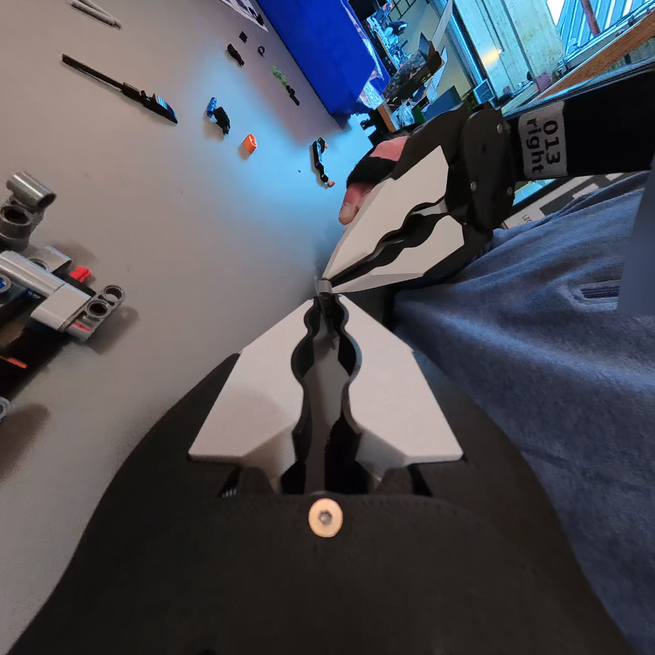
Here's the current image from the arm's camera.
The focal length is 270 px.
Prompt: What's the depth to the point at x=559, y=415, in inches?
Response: It's 6.4 inches away.

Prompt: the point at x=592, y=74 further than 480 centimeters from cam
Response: No.

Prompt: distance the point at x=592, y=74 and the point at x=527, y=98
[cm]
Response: About 197.1 centimeters apart.

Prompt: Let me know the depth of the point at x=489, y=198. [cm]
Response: It's 18.3 centimeters away.

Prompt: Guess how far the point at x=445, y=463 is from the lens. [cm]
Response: Its depth is about 6.2 centimeters.

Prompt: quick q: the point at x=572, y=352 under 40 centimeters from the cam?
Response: Yes.

